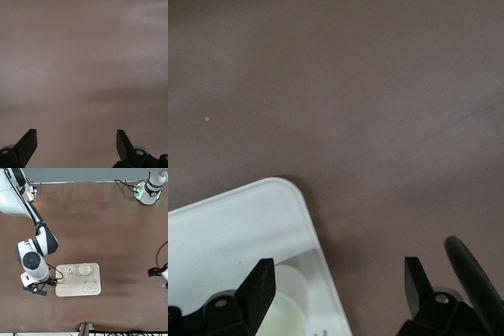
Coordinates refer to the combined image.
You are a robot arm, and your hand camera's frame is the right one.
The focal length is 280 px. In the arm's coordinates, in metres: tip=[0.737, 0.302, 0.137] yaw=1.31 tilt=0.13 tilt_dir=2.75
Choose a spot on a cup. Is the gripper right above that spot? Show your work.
Cup: pixel (281, 307)
Where the gripper would land: (344, 221)
Error right in the image ≈ -0.051 m
Error up in the image ≈ -0.056 m
Image right, in the arm's axes = (cos(yaw), sin(yaw)) = (cos(1.31), sin(1.31)) = (0.258, 0.966)
Image up, in the arm's axes = (-sin(yaw), cos(yaw)) = (-0.966, 0.258)
Move = error right * image right + error up * image up = -0.051 * (0.258, 0.966) + (-0.056) * (-0.966, 0.258) = (0.041, -0.064) m
New position = tip + move = (0.737, 0.302) + (0.041, -0.064) = (0.778, 0.238) m
Distance to move = sqrt(0.041^2 + (-0.064)^2) = 0.076 m
Lined up (within 0.02 m)? 0.076 >= 0.02, so no
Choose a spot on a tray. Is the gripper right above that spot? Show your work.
Tray: pixel (212, 228)
Where the gripper would land: (344, 221)
Error right in the image ≈ -0.139 m
Error up in the image ≈ -0.004 m
Image right, in the arm's axes = (cos(yaw), sin(yaw)) = (cos(1.31), sin(1.31)) = (0.258, 0.966)
Image up, in the arm's axes = (-sin(yaw), cos(yaw)) = (-0.966, 0.258)
Move = error right * image right + error up * image up = -0.139 * (0.258, 0.966) + (-0.004) * (-0.966, 0.258) = (-0.032, -0.135) m
New position = tip + move = (0.737, 0.302) + (-0.032, -0.135) = (0.705, 0.167) m
Distance to move = sqrt((-0.032)^2 + (-0.135)^2) = 0.139 m
Lined up (within 0.02 m)? 0.139 >= 0.02, so no
